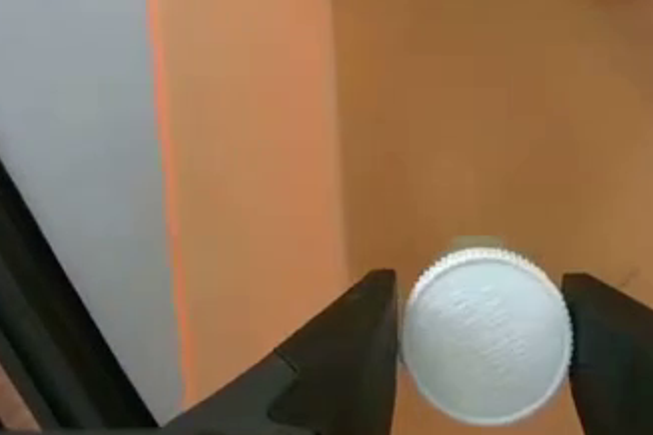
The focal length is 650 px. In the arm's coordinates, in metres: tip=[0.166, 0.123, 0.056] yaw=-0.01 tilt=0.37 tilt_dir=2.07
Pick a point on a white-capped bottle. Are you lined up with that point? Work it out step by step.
White-capped bottle: pixel (486, 334)
Where the gripper would land: (482, 298)
Offset right in the image: about 0.002 m
Offset up in the image: about -0.002 m
Image right, in the arm's axes = (cos(yaw), sin(yaw)) = (cos(-0.01), sin(-0.01)) = (1.000, -0.010)
Image up, in the arm's axes = (-sin(yaw), cos(yaw)) = (0.010, 1.000)
Move = offset right * image right + offset up * image up = 0.002 * (1.000, -0.010) + (-0.002) * (0.010, 1.000) = (0.002, -0.002) m
New position = tip + move = (0.166, 0.123) + (0.002, -0.002) = (0.168, 0.121) m
Length of the move = sqrt(0.002^2 + (-0.002)^2) = 0.003 m
Lined up (within 0.02 m)? 0.003 < 0.02, so yes
